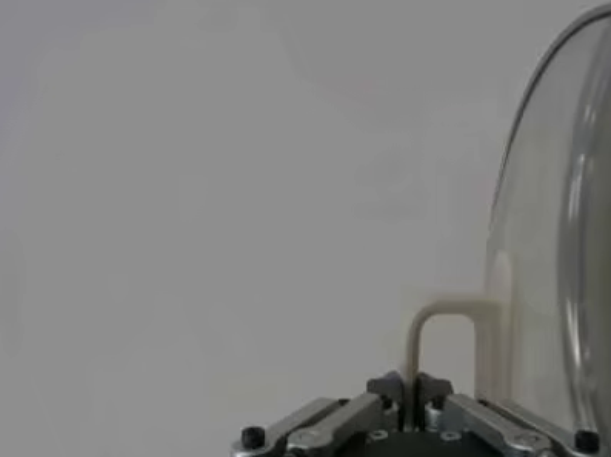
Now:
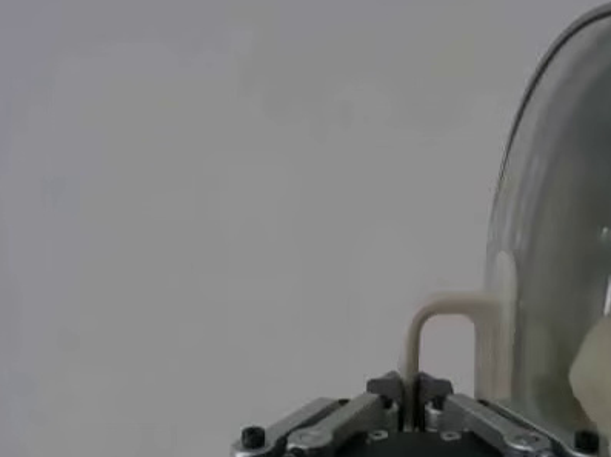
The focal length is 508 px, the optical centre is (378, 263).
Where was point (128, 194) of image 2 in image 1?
[175, 151]
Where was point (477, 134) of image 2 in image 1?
[519, 88]
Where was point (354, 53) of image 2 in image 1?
[397, 9]
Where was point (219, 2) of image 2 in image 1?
out of view
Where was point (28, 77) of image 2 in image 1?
[80, 38]
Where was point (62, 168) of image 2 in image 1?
[111, 126]
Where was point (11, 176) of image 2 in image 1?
[62, 135]
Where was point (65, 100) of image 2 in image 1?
[115, 60]
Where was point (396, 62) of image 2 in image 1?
[438, 18]
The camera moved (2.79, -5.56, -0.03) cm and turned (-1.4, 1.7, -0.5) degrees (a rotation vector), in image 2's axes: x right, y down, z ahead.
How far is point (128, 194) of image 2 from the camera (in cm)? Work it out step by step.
Match in image 1: (175, 151)
Lens distortion: small
Without the rotation = (175, 151) rotated by (1.4, -1.7, 0.5) degrees = (157, 135)
Parallax in y = 135 - 194 = -59 px
Pixels from centre = 135 - 263 = -128 px
Depth = (focal length * move down - pixels from centre * move ahead) / parallax = (508 * (-5.56) - (-128) * (-0.03)) / (-59) = (-2824.48 - 3.84) / (-59) = -2828.32 / (-59) = 47.9 cm
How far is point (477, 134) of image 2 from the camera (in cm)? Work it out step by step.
Match in image 1: (519, 88)
Lens distortion: small
Without the rotation = (519, 88) rotated by (1.4, -1.7, 0.5) degrees = (506, 77)
Parallax in y = 77 - 134 = -57 px
Pixels from centre = 77 - 263 = -186 px
Depth = (focal length * move down - pixels from centre * move ahead) / parallax = (508 * (-5.56) - (-186) * (-0.03)) / (-57) = (-2824.48 - 5.58) / (-57) = -2830.06 / (-57) = 49.7 cm
